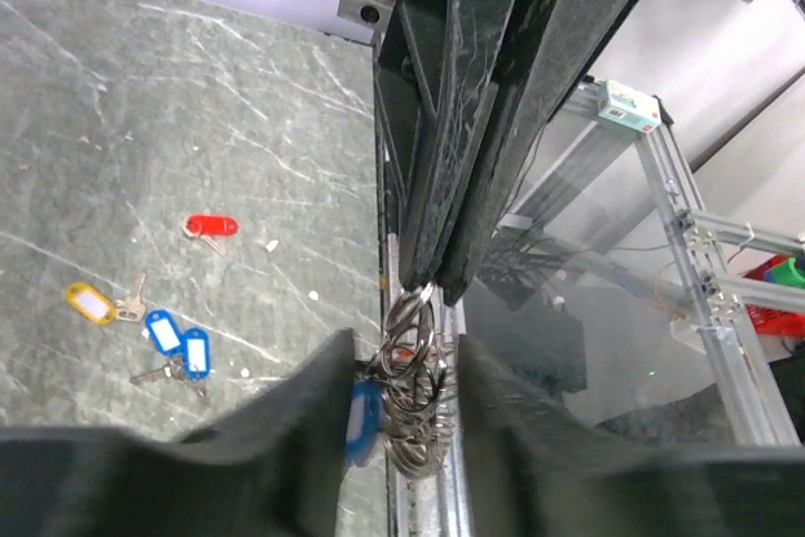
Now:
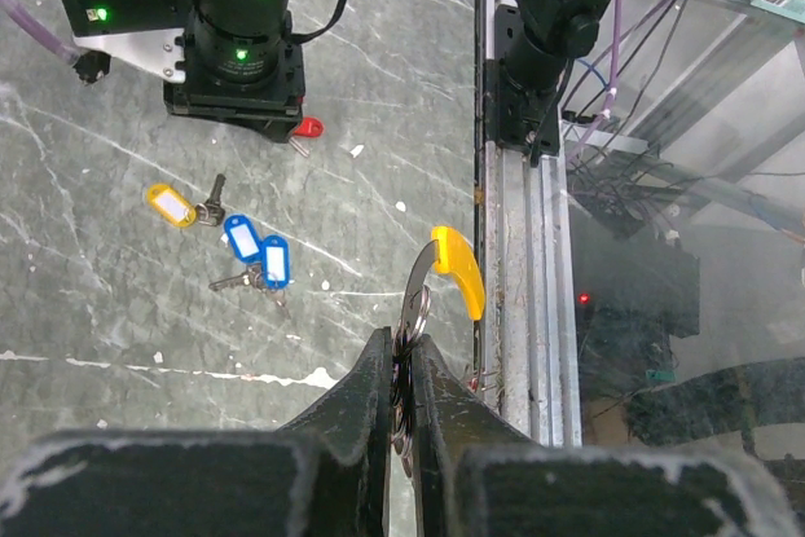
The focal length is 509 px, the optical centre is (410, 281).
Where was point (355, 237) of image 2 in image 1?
[272, 326]
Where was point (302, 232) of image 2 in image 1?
[221, 323]
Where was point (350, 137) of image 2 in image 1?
[265, 233]
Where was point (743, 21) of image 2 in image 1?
[595, 126]
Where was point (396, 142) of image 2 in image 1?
[308, 237]
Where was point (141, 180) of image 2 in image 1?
[59, 280]
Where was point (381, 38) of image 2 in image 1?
[291, 143]
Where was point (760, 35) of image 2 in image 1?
[609, 138]
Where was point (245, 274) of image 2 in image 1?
[166, 367]
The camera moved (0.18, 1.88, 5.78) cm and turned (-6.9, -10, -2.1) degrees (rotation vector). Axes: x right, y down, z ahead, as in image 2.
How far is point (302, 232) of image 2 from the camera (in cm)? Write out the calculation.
In image 1: (221, 323)
Lens distortion: small
Without the rotation = (221, 323) rotated by (6.9, 10, 2.1) degrees = (317, 256)
Parallax in y = 256 - 232 = 24 px
Pixels from centre = 256 - 281 = -25 px
Depth = (focal length * move down - pixels from centre * move ahead) / parallax = (509 * 1.88 - (-25) * 5.78) / 24 = (956.92 - (-144.5)) / 24 = 1101.42 / 24 = 45.9 cm
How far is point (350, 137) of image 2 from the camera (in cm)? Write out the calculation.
In image 1: (265, 233)
Lens distortion: small
Without the rotation = (265, 233) rotated by (6.9, 10, 2.1) degrees = (359, 169)
Parallax in y = 169 - 137 = 32 px
Pixels from centre = 169 - 281 = -112 px
Depth = (focal length * move down - pixels from centre * move ahead) / parallax = (509 * 1.88 - (-112) * 5.78) / 32 = (956.92 - (-647.36)) / 32 = 1604.28 / 32 = 50.1 cm
